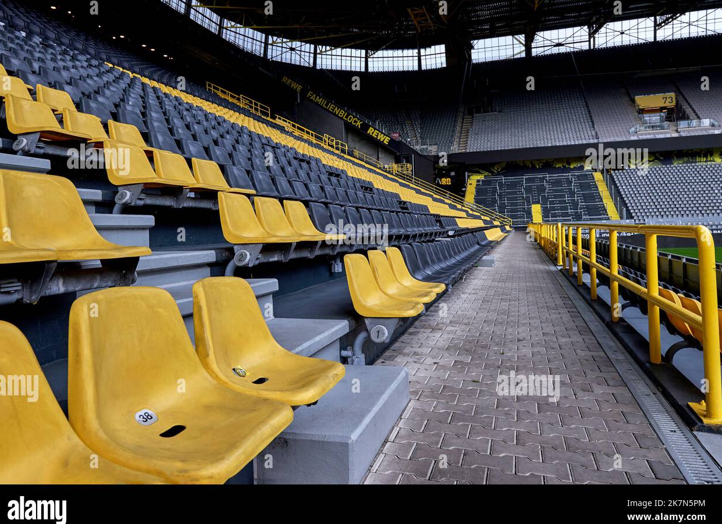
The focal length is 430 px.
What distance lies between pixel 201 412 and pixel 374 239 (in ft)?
9.68

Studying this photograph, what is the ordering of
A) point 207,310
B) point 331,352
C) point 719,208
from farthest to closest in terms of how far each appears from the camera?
point 719,208
point 331,352
point 207,310

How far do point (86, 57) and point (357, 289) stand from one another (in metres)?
8.85

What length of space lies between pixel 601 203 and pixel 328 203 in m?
22.1

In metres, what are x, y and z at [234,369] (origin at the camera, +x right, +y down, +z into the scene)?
(-0.38, 0.32, 1.29)

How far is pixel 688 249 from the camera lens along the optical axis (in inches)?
442

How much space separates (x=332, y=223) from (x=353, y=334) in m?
1.74

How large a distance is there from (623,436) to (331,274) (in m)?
2.62

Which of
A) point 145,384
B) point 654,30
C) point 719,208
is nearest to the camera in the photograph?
point 145,384

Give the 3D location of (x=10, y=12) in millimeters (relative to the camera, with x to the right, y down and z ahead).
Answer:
(-7135, -5074, 8709)

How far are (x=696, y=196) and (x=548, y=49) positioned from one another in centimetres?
1192

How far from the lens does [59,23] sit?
11.0 metres

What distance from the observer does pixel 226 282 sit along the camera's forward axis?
142 centimetres

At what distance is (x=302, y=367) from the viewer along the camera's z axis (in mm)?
1421

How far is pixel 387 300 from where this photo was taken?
2.58m

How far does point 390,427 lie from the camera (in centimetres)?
168

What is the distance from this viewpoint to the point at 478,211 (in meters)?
21.5

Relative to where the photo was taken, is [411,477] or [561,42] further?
[561,42]

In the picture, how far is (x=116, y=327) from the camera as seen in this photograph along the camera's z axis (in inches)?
37.9

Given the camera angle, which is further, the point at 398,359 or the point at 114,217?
the point at 398,359

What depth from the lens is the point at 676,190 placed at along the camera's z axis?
20.5m

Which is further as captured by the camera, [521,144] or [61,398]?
[521,144]

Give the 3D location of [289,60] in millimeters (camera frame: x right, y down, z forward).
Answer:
(-4108, -11562, 24699)
